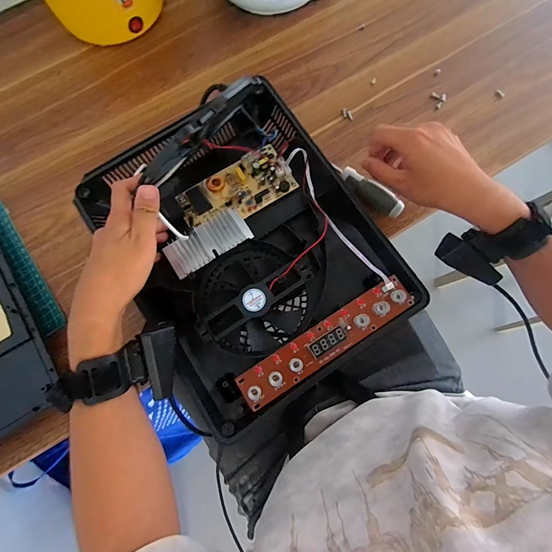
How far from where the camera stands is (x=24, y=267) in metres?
0.41

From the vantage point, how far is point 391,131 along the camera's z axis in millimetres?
327

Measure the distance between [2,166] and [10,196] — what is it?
48 mm

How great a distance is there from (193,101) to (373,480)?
51.8 centimetres

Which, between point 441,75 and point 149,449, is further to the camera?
point 441,75

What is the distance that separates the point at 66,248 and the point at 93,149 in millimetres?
147

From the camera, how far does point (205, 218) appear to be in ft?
1.33

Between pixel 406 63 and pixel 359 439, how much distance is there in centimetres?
51.4

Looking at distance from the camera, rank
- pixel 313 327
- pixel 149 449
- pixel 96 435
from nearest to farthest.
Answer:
pixel 96 435, pixel 149 449, pixel 313 327

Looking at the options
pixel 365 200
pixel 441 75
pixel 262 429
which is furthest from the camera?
pixel 262 429

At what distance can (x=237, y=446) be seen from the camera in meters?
0.52

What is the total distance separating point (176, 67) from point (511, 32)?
0.49 metres

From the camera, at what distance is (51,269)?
0.42 meters

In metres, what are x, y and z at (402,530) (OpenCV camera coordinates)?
(0.096, 0.194, 0.249)

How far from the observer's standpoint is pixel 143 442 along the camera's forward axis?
11.38 inches

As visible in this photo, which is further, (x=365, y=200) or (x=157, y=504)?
(x=365, y=200)

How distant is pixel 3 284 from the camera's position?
1.281 ft

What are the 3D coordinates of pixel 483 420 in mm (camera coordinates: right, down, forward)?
(217, 151, 342)

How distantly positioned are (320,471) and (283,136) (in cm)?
39.8

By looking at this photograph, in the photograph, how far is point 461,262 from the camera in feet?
1.16

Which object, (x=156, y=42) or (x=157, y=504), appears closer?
(x=157, y=504)

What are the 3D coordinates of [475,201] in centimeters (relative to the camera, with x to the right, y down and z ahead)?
(19.0, -7.1, 31.2)

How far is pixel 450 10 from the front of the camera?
49.7 centimetres
